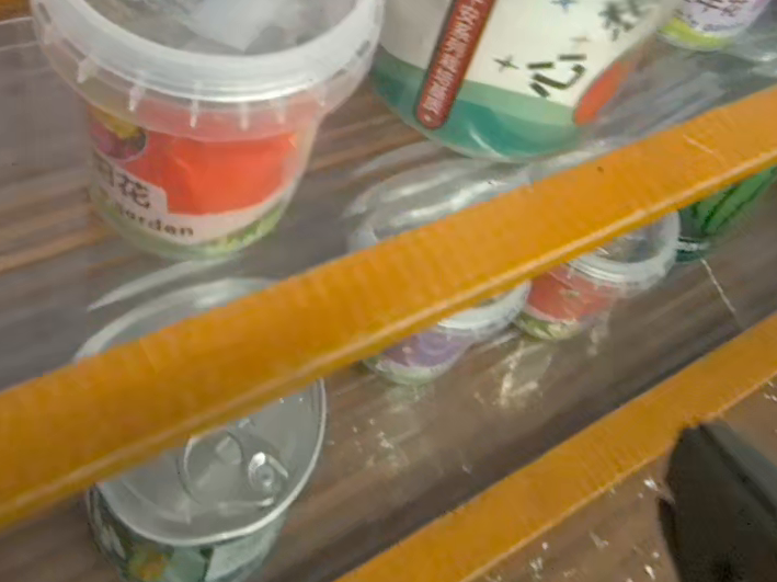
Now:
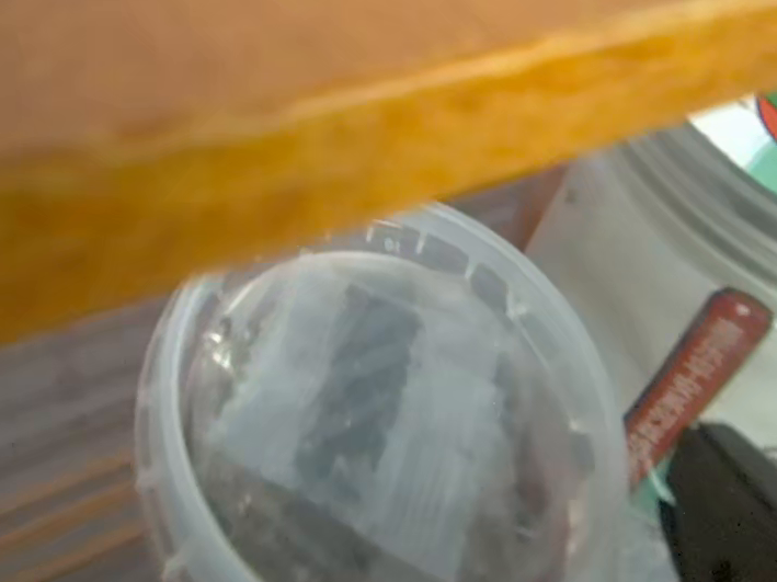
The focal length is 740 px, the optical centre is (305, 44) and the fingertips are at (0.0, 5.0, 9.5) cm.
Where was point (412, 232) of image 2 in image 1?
out of view
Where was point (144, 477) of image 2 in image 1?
out of view
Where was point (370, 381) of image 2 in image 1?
out of view
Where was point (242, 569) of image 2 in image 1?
[98, 24]
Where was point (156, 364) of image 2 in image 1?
out of view
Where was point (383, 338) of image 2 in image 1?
out of view
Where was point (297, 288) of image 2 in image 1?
out of view
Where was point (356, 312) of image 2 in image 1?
out of view
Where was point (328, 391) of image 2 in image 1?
out of view
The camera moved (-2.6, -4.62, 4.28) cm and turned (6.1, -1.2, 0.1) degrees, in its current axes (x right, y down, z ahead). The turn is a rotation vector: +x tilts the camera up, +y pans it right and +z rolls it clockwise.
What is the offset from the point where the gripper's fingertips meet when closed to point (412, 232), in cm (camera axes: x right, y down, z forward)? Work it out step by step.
Same point in image 1: out of view, so can't triangulate
Depth ≈ 12.3 cm
Right of the camera ≈ 1.8 cm
Down from the camera ≈ 2.9 cm
From the fingertips = (right, down, depth) - fingertips = (1.8, 2.9, 12.3) - (0.0, 5.0, 9.5) = (1.8, -2.1, 2.8) cm
Between the fingers? no
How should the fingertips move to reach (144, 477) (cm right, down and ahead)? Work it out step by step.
Same point in image 1: out of view, so can't triangulate
Depth ≈ 9.5 cm
Right of the camera ≈ -2.1 cm
Down from the camera ≈ 5.2 cm
From the fingertips = (right, down, depth) - fingertips = (-2.1, 5.2, 9.5) - (0.0, 5.0, 9.5) = (-2.1, 0.2, 0.0) cm
Between the fingers? maybe
